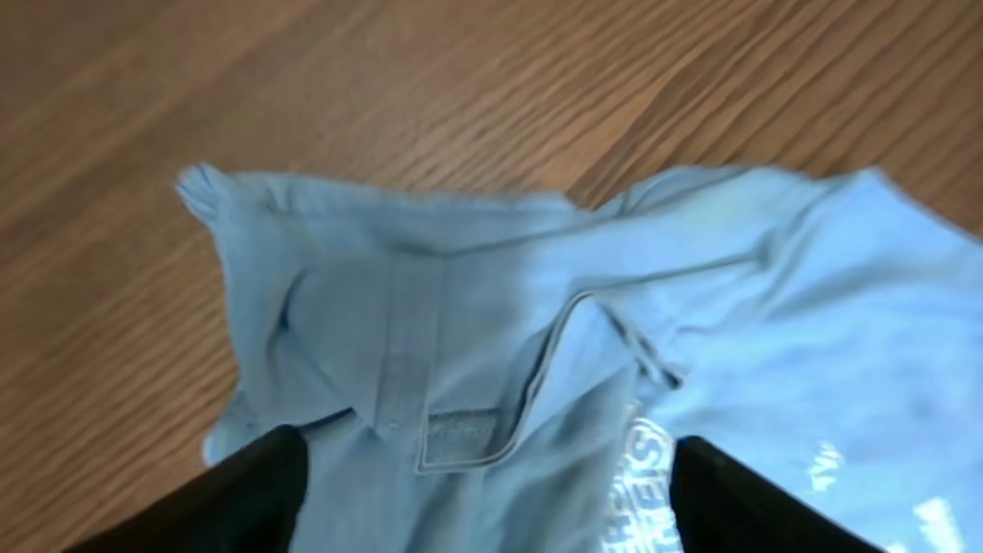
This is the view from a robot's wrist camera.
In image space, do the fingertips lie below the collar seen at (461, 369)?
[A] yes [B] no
[A] yes

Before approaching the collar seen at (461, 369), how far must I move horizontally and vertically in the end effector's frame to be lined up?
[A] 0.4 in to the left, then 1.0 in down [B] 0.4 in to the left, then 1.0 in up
[A] 0.4 in to the left, then 1.0 in down

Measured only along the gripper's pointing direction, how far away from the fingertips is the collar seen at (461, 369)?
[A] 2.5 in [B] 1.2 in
[A] 2.5 in

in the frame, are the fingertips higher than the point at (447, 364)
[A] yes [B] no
[B] no

